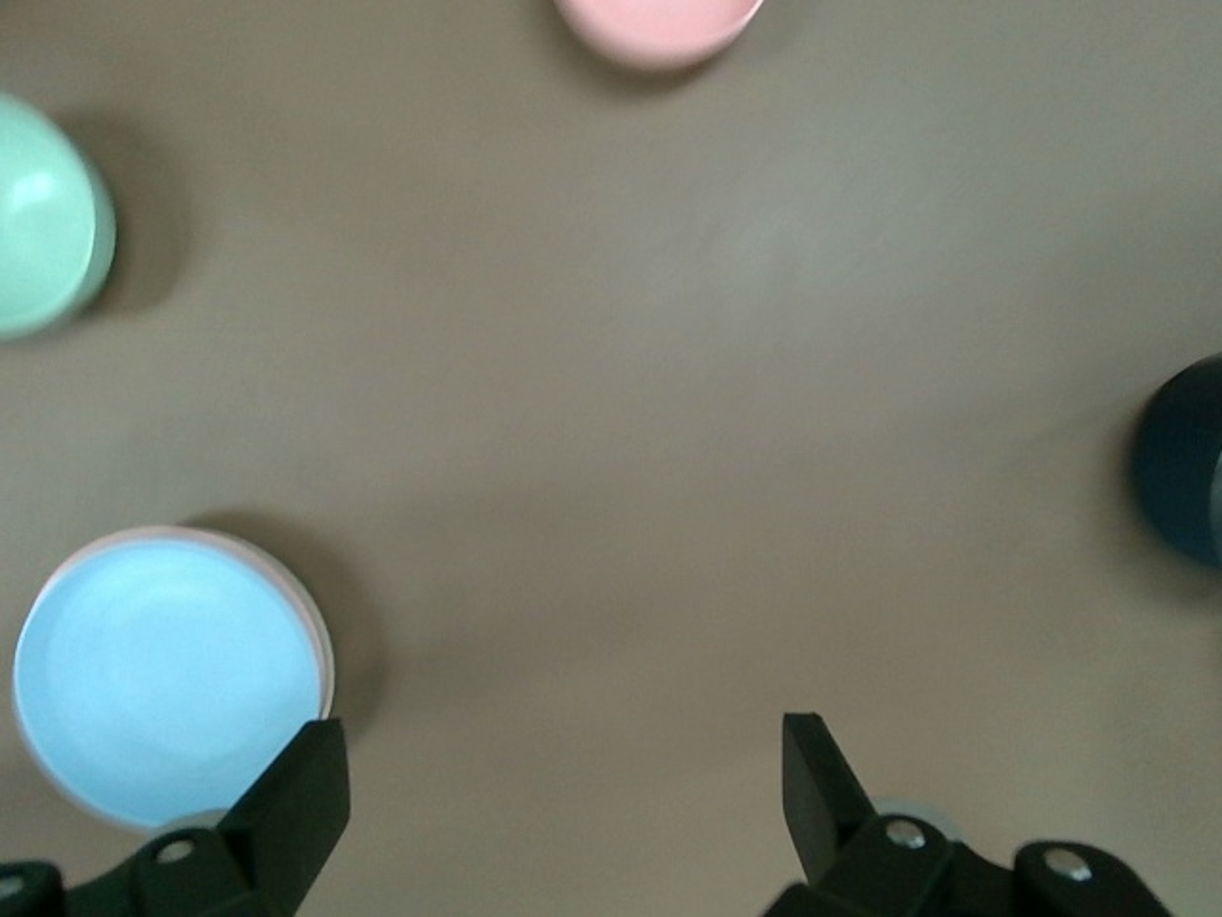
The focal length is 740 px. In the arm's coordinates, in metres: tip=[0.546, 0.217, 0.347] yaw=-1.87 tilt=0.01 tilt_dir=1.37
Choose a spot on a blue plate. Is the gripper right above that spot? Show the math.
Blue plate: pixel (176, 663)
Spot straight below the gripper: (602, 486)
Error right in the image ≈ -0.283 m
Error up in the image ≈ -0.108 m
Image right, in the arm's axes = (cos(yaw), sin(yaw)) = (cos(-1.87), sin(-1.87)) = (-0.295, -0.956)
Image up, in the arm's axes = (-sin(yaw), cos(yaw)) = (0.956, -0.295)
Move = error right × image right + error up × image up = -0.283 × (-0.295, -0.956) + (-0.108) × (0.956, -0.295) = (-0.020, 0.302) m
Goal = tip + move = (0.546, 0.217) + (-0.020, 0.302) = (0.526, 0.519) m
Distance to move = √((-0.020)² + 0.302²) = 0.303 m
Lined up (within 0.02 m)? 0.303 ≥ 0.02, so no
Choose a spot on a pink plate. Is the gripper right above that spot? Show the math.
Pink plate: pixel (638, 33)
Spot straight below the gripper: (602, 486)
Error right in the image ≈ 0.026 m
Error up in the image ≈ 0.291 m
Image right, in the arm's axes = (cos(yaw), sin(yaw)) = (cos(-1.87), sin(-1.87)) = (-0.295, -0.956)
Image up, in the arm's axes = (-sin(yaw), cos(yaw)) = (0.956, -0.295)
Move = error right × image right + error up × image up = 0.026 × (-0.295, -0.956) + 0.291 × (0.956, -0.295) = (0.271, -0.111) m
Goal = tip + move = (0.546, 0.217) + (0.271, -0.111) = (0.817, 0.106) m
Distance to move = √(0.271² + (-0.111)²) = 0.293 m
Lined up (within 0.02 m)? 0.293 ≥ 0.02, so no
